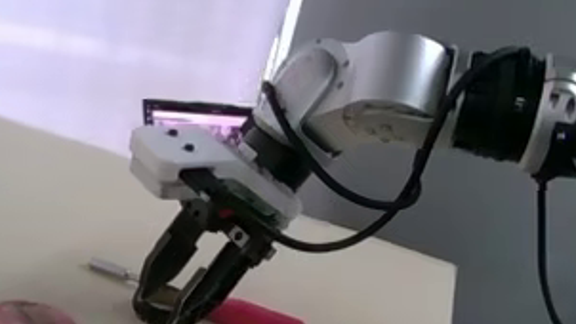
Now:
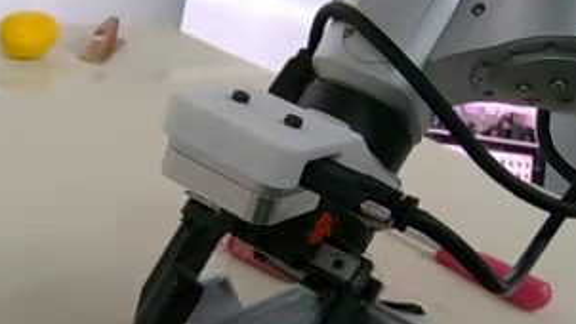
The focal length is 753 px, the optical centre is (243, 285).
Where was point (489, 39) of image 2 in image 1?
moved
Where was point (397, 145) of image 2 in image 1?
moved
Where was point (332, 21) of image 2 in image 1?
moved
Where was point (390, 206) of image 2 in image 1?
moved
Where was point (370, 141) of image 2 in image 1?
moved
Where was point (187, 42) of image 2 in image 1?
out of view
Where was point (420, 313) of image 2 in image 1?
out of view
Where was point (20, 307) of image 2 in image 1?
out of view
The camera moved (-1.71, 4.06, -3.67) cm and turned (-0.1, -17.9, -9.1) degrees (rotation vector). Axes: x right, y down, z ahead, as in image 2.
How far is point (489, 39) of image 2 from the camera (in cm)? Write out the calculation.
In image 1: it moved, so can't triangulate
Depth by eye ≈ 26.2 cm
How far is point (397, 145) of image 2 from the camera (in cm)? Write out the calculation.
In image 1: it moved, so can't triangulate
Depth by eye ≈ 28.2 cm
